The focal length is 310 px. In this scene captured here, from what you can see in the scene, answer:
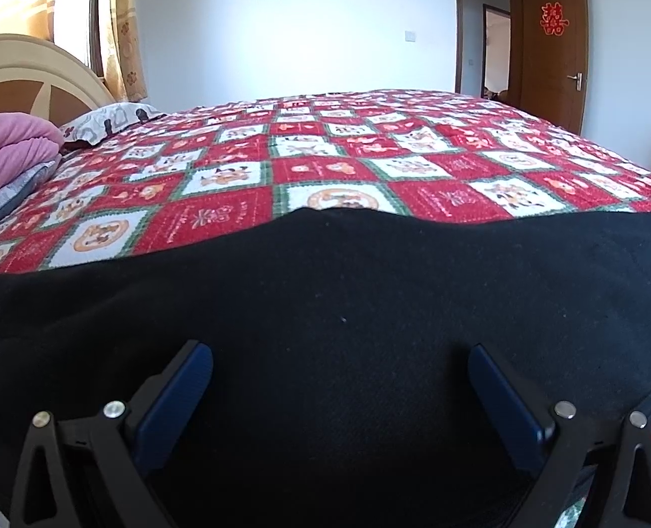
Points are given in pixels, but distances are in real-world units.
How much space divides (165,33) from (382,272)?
2487 millimetres

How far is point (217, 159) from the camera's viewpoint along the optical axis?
363 mm

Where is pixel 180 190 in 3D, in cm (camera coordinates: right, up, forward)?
(-13.8, 6.9, 26.2)

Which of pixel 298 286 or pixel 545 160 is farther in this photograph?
pixel 545 160

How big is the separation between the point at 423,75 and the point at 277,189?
2.505 metres

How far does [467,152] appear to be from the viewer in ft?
1.224

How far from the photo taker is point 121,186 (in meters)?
0.294

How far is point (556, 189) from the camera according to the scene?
0.248m

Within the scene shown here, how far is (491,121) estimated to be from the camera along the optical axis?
0.584 meters

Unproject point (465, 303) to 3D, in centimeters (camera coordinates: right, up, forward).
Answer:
(5.8, -1.7, 11.9)

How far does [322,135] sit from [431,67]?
7.501 ft

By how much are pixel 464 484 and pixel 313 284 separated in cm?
9.6

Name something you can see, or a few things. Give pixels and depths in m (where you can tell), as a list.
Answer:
- headboard [7, 75]
- pillow [107, 120]: 0.766 m
- open wooden door [553, 45]: 1.555 m

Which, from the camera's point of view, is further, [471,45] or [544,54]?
[471,45]

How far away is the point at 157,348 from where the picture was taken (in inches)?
3.98

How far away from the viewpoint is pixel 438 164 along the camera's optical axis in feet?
1.075

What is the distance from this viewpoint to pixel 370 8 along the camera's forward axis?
170.3cm

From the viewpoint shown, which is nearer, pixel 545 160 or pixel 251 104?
pixel 545 160
